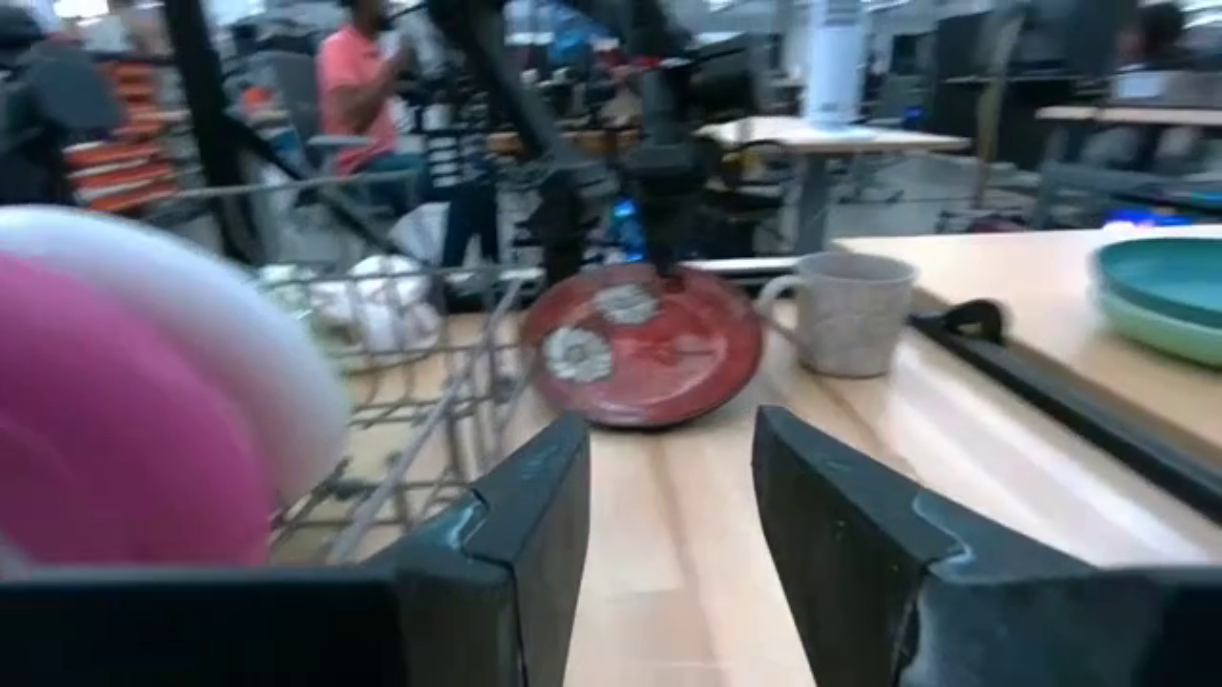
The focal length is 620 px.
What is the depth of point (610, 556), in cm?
34.2
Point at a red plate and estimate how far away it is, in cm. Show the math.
Position in the image: (642, 342)
Endpoints: (526, 345), (760, 345)
Size in pixels = 760 − 526 = 234 px
True size ≈ 19.7 cm
Depth = focal length × true size ÷ size in pixels = 620 × 19.7 ÷ 234 = 52.2 cm
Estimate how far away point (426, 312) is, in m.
0.64
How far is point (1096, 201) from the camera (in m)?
2.70
